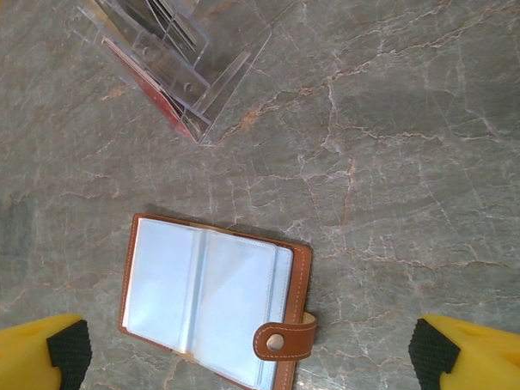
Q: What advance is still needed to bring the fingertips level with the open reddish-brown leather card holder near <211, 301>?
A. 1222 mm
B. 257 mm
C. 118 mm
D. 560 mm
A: C
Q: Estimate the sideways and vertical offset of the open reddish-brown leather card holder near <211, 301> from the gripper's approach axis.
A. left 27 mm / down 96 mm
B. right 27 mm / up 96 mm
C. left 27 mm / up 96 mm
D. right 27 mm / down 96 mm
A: A
